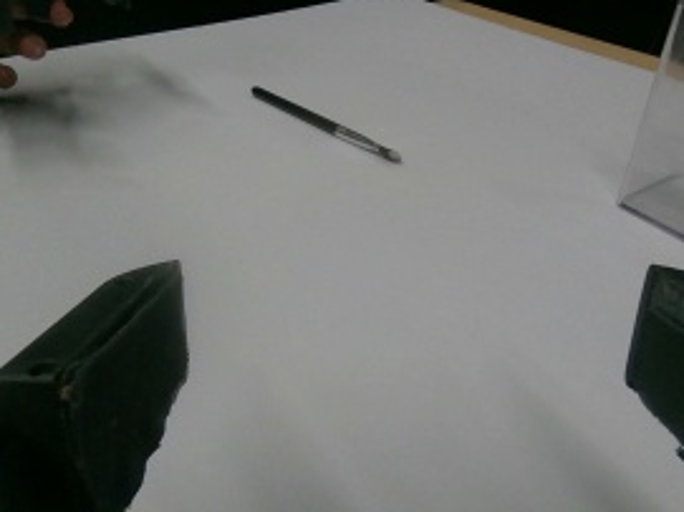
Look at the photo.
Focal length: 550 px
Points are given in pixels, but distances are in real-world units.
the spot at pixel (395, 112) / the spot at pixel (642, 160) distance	18 centimetres
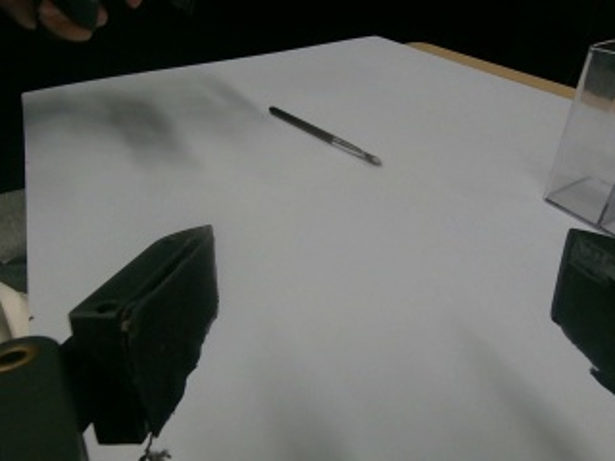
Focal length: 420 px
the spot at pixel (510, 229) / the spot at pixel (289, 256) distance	14 centimetres
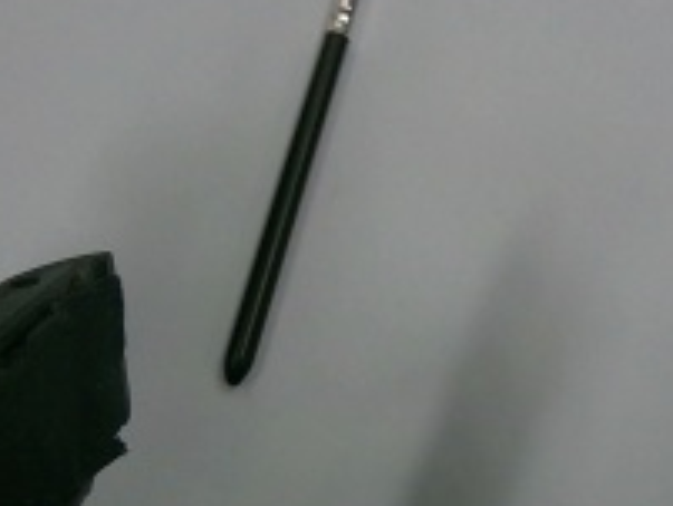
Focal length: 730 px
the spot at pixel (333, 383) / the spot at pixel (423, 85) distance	9 centimetres
